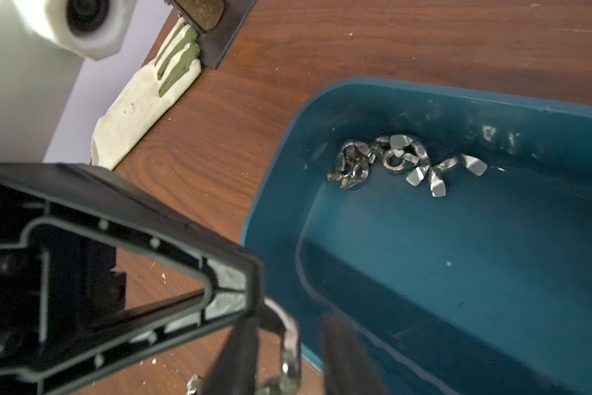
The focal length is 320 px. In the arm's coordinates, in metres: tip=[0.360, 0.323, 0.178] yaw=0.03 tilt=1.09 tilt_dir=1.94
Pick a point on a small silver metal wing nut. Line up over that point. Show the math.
Small silver metal wing nut: pixel (291, 357)
Where the gripper would land: (403, 349)
Offset right in the image ≈ 0.001 m
Offset up in the image ≈ -0.005 m
Image right, in the arm's axes = (cos(yaw), sin(yaw)) = (cos(0.03), sin(0.03)) = (1.000, 0.030)
Image up, in the arm's axes = (-sin(yaw), cos(yaw)) = (-0.030, 1.000)
Move = offset right * image right + offset up * image up = 0.001 * (1.000, 0.030) + (-0.005) * (-0.030, 1.000) = (0.001, -0.005) m
Goal = tip + move = (0.360, 0.323) + (0.001, -0.005) = (0.361, 0.318) m
Length of the move = sqrt(0.001^2 + (-0.005)^2) = 0.005 m
Already lined up (within 0.02 m)? 0.005 < 0.02, so yes
